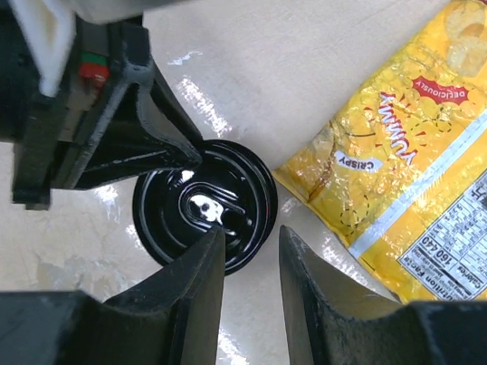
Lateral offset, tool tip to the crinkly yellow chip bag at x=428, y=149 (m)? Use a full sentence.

Compared with the fingertips, the crinkly yellow chip bag at x=428, y=149 sits off to the side by 0.117 m right.

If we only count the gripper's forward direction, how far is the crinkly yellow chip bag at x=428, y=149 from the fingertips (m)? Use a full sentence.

In the pointing direction, the distance still to close between the jaws and the crinkly yellow chip bag at x=428, y=149 is 0.091 m.

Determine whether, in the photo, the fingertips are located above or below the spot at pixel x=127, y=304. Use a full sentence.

The fingertips appear above the spot at pixel x=127, y=304 in the photo.

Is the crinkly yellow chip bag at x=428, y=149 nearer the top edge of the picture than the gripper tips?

Yes.

